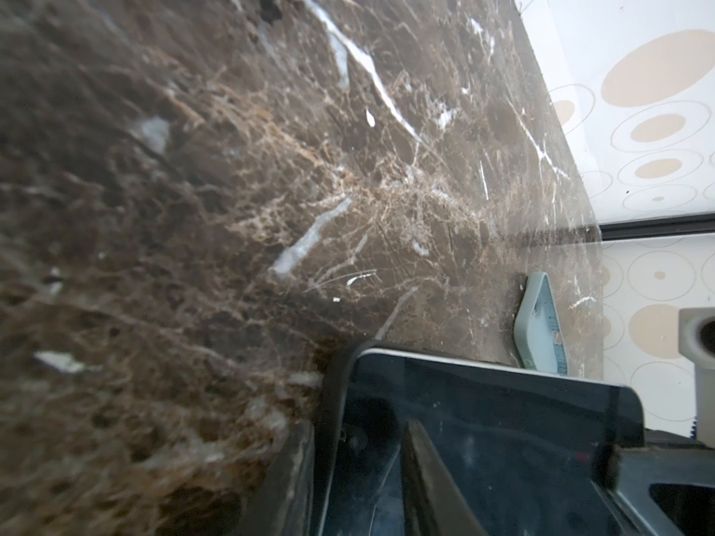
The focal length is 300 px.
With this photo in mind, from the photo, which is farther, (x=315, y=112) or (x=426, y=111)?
(x=426, y=111)

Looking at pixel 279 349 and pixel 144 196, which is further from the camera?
pixel 279 349

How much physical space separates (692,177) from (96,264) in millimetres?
801

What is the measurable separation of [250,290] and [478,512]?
12.4 centimetres

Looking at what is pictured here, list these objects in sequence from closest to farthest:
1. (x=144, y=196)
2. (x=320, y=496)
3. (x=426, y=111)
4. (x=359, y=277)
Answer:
(x=144, y=196), (x=320, y=496), (x=359, y=277), (x=426, y=111)

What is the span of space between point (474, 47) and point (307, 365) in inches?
8.90

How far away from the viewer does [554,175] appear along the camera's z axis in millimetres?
366

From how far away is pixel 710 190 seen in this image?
1.787ft

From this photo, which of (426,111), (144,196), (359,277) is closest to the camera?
(144,196)

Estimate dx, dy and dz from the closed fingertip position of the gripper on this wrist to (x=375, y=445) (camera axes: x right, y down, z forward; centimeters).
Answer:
(0.7, 0.5, 0.7)

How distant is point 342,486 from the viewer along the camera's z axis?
0.095 m

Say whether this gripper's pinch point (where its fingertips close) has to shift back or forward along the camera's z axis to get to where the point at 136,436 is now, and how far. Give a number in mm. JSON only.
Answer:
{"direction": "back", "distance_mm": 26}

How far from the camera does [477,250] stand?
200 mm

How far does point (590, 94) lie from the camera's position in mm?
407

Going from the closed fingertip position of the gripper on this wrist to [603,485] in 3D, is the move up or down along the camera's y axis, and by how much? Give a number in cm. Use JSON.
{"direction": "down", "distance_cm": 3.9}

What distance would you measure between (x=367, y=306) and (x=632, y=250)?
851 mm

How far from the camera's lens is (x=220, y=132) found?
83mm

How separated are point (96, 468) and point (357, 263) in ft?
0.292

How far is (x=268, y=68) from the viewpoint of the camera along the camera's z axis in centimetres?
9.4

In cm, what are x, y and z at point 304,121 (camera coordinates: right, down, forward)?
(-1.8, -4.7, 10.3)

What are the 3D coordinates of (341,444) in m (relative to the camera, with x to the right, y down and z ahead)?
(-0.005, 0.052, 0.095)

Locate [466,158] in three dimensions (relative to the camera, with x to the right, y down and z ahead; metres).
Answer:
(0.070, -0.065, 0.193)

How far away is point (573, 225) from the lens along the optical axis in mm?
443

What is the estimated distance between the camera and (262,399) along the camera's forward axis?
90 millimetres

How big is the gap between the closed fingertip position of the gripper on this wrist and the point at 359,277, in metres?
0.054

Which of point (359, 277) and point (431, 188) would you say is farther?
point (431, 188)

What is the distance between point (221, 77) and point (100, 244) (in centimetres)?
5.2
